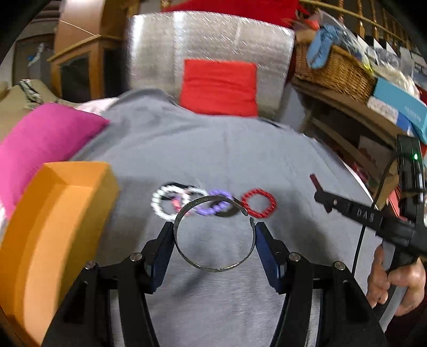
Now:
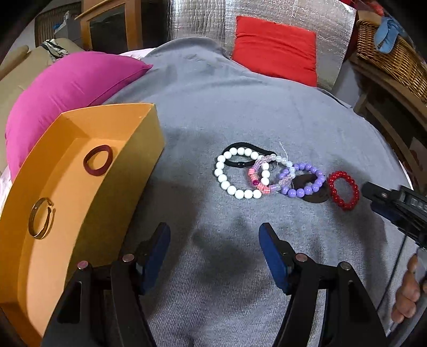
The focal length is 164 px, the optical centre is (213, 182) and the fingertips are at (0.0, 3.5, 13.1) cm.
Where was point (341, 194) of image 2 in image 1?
[256, 206]
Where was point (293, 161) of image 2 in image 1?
[208, 189]
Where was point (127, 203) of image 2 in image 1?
[94, 236]
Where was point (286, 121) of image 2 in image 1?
[213, 157]
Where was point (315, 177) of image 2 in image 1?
[226, 198]
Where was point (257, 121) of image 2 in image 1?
[188, 162]
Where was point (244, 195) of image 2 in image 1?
[171, 218]
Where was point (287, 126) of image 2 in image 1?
[212, 162]
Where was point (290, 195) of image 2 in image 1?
[205, 214]
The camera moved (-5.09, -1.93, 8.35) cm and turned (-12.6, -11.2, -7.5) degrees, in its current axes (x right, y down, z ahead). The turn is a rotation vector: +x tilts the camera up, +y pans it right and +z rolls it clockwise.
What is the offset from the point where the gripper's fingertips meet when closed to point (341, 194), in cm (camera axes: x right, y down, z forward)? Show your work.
In image 1: (256, 206)
Lens distortion: too large to triangulate
Depth ≈ 16.9 cm
Right of the camera ≈ 17.3 cm
Down from the camera ≈ 1.5 cm
Offset = (right, down, depth) - fingertips = (17.3, 1.5, 16.9) - (0.0, 3.5, 13.1) = (17.3, -2.0, 3.8) cm
Between the fingers? no
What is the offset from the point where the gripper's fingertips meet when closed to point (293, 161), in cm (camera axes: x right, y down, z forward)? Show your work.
In image 1: (208, 189)
Lens distortion: too large to triangulate
Depth ≈ 19.7 cm
Right of the camera ≈ 10.6 cm
Down from the camera ≈ -2.8 cm
Offset = (right, down, depth) - fingertips = (10.6, -2.8, 19.7) - (0.0, 3.5, 13.1) = (10.6, -6.3, 6.6) cm
Between the fingers? no
